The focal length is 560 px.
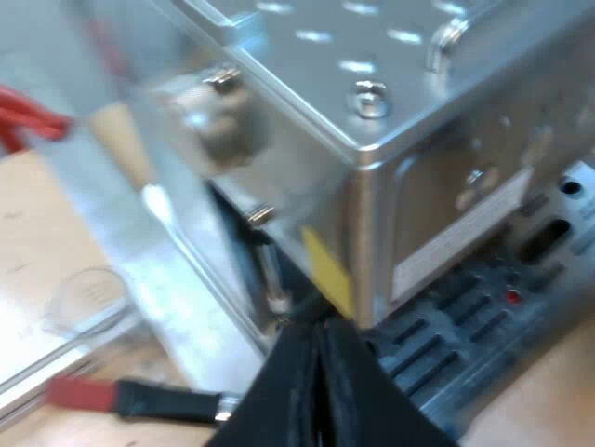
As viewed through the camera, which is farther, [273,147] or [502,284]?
[502,284]

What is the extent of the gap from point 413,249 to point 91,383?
10.51 inches

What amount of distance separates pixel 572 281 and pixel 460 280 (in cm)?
7.8

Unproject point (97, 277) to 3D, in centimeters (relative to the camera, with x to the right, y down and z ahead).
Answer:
(-14.0, 2.7, 38.3)

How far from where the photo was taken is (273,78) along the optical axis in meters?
0.150

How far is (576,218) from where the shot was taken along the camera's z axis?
440 mm

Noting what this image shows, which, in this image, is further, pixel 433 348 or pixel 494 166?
pixel 433 348

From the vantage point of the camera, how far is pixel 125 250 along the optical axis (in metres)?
0.465

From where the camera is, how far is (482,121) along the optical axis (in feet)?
0.512

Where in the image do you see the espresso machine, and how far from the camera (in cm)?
[400,140], 13.7 cm

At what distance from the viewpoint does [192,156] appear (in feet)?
0.699

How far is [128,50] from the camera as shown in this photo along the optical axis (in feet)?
0.873

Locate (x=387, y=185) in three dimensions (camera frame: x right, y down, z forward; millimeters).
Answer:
(21, -14, 146)

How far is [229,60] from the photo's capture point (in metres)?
0.163

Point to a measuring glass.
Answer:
(88, 298)

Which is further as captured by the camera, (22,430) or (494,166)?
(22,430)

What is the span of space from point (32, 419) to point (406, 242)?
38.8 cm

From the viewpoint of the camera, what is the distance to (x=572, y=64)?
170 mm

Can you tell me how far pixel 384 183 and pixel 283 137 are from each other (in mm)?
37
